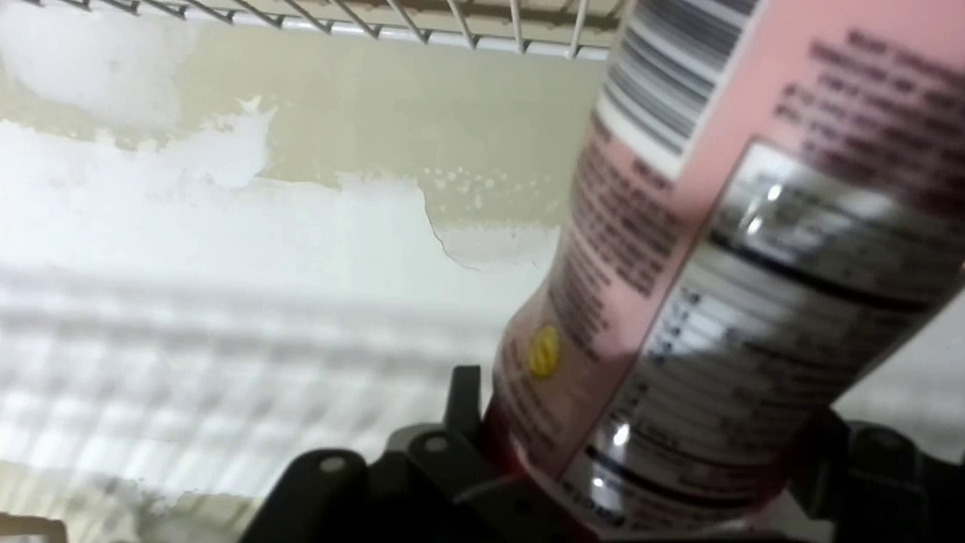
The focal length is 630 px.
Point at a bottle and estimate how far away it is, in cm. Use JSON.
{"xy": [811, 176], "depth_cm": 8.1}
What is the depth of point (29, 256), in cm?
38.0
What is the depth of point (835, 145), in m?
0.08
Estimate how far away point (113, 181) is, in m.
0.37
